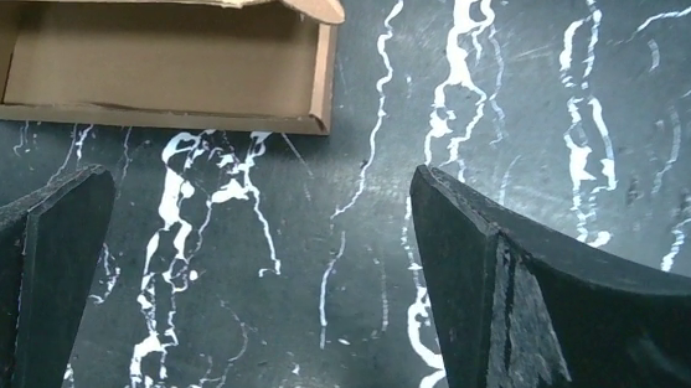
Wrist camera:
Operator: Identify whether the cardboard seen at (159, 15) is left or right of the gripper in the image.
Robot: Left.
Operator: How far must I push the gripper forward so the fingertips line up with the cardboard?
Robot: 16.4 cm.
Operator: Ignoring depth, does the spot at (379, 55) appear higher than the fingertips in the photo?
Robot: Yes.
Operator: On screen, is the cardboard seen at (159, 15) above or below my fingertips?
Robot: Above.
